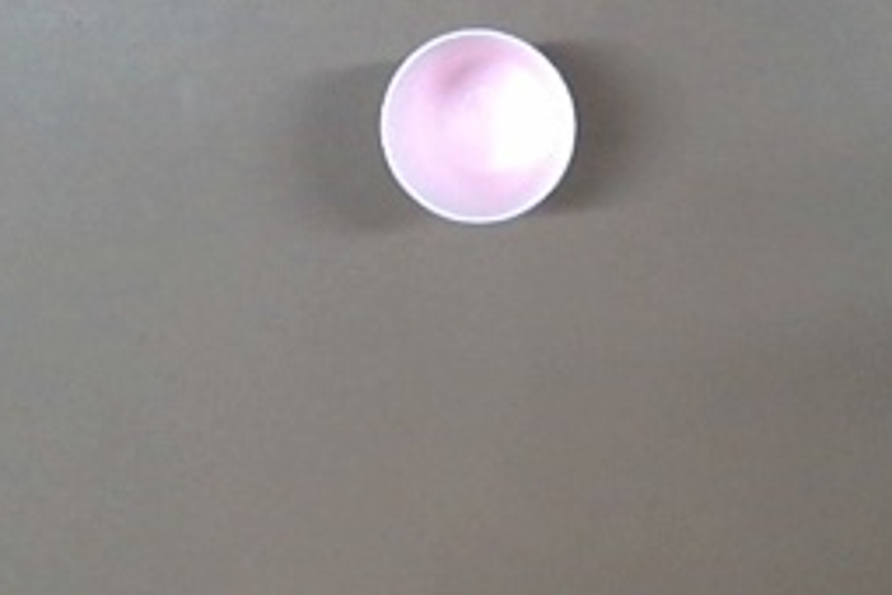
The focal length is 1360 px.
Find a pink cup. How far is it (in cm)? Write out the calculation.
Pixel: (480, 124)
Opposite edges: (410, 58), (546, 194)
Span in pixels = sqrt((546 - 410)**2 + (194 - 58)**2) = 192 px
Actual span ~ 8.3 cm
Depth = focal length * actual span / span in pixels = 1360 * 8.3 / 192 = 58.8 cm
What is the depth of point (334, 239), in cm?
62.9
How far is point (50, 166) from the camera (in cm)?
62.6
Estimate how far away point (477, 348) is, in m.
0.64
